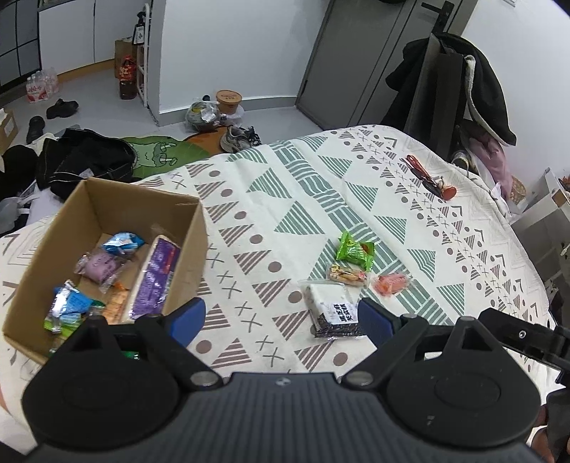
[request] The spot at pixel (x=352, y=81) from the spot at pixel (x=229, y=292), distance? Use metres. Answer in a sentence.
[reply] The spot at pixel (x=229, y=292) lies at a distance from the spot at pixel (x=352, y=81) of about 1.382 m.
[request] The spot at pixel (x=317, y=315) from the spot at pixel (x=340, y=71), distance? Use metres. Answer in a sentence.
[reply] The spot at pixel (x=340, y=71) lies at a distance from the spot at pixel (x=317, y=315) of about 1.444 m.
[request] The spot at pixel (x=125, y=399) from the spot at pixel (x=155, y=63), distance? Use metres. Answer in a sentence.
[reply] The spot at pixel (x=155, y=63) lies at a distance from the spot at pixel (x=125, y=399) of about 1.379 m.
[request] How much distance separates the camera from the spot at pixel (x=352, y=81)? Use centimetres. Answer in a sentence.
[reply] The distance between the lens and the spot at pixel (x=352, y=81) is 123.6 cm.
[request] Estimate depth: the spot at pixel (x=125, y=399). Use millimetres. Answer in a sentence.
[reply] The spot at pixel (x=125, y=399) has a depth from the camera of 45 mm.
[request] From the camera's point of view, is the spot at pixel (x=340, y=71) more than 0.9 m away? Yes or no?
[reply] Yes.
